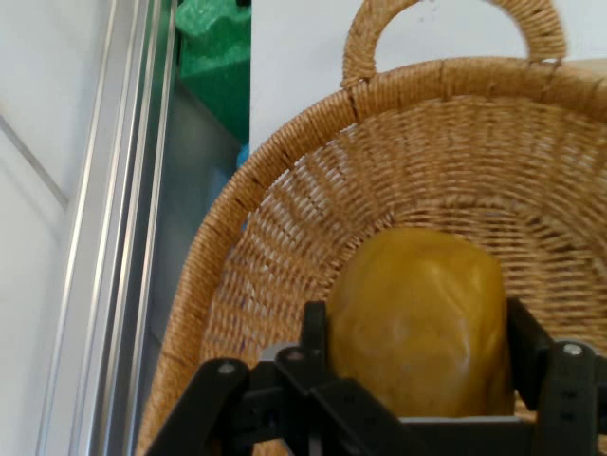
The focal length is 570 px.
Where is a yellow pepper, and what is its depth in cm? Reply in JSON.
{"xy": [415, 304], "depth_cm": 15.1}
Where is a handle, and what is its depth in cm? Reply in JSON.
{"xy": [536, 16], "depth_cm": 25.7}
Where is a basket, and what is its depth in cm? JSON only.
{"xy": [484, 149], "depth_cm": 32.3}
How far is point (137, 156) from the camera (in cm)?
52.2
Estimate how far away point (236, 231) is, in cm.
32.0
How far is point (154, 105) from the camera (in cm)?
55.7
